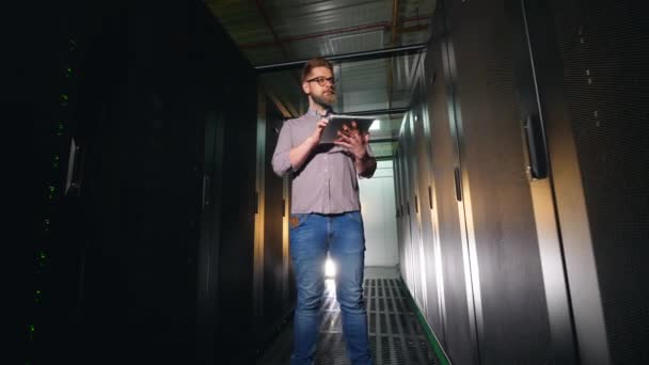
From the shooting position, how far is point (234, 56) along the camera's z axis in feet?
5.86

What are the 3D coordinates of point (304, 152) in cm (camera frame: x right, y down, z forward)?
(-10, -15, 130)

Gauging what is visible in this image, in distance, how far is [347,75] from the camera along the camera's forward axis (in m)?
3.65

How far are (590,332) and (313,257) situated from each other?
0.97 m

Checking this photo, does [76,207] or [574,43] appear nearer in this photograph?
[574,43]

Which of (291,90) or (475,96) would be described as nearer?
(475,96)

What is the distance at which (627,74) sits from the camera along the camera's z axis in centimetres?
46

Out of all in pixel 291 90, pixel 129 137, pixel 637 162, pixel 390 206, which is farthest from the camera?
pixel 390 206

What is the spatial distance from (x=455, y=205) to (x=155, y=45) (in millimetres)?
1500

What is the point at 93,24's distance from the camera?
0.78 m

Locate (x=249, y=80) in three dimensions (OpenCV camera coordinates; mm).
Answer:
(-581, -787, 2021)

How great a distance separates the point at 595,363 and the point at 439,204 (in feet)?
3.85

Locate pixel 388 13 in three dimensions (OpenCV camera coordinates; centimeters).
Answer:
(64, -172, 266)

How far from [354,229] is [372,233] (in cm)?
554

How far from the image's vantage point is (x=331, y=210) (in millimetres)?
1295

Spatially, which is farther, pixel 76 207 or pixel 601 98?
pixel 76 207

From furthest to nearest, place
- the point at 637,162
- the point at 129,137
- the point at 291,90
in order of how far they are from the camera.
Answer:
the point at 291,90
the point at 129,137
the point at 637,162

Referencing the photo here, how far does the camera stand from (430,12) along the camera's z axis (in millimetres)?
2629

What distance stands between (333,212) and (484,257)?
2.14ft

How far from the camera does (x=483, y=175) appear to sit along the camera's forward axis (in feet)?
3.17

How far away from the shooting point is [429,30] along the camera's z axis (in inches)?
62.9

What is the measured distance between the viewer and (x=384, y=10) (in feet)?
8.59

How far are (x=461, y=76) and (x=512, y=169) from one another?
1.71 feet
